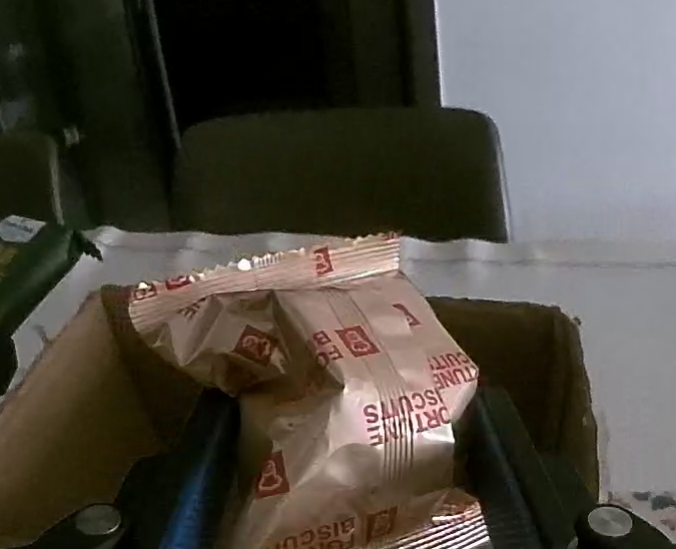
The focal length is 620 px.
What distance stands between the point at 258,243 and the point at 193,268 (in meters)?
0.07

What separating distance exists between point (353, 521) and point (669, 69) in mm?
1331

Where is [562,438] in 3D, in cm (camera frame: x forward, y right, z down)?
(24.3, 9.4, 7.0)

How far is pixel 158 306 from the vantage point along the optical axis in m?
0.12

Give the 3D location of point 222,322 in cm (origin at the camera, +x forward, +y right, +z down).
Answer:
(11.6, -2.2, 0.9)

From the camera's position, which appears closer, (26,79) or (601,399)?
(601,399)

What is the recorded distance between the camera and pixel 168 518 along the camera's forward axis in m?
0.08

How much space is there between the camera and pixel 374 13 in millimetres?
1356

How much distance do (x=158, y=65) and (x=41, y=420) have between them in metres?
1.46

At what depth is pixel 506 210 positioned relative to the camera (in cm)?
62.2

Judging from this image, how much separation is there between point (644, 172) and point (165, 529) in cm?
141.6

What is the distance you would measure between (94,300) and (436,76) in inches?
43.66

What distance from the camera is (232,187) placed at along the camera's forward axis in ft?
2.21

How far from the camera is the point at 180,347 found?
4.50 inches

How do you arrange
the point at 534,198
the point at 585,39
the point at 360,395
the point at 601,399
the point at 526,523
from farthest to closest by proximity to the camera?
1. the point at 534,198
2. the point at 585,39
3. the point at 601,399
4. the point at 360,395
5. the point at 526,523

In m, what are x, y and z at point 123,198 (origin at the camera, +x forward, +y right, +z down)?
(1.811, -0.660, -0.226)

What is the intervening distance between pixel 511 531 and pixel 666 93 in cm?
134.0

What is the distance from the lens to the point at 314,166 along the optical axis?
2.134 feet

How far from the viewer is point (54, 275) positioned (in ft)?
0.50

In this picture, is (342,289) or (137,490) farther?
(342,289)

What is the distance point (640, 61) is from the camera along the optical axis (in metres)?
1.14

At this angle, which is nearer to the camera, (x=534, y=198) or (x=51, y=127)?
(x=534, y=198)

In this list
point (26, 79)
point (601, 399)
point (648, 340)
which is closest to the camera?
point (601, 399)
